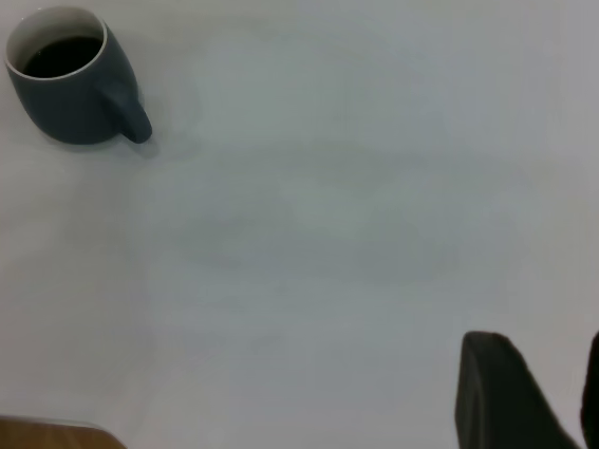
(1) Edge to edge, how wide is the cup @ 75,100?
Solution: 95 mm
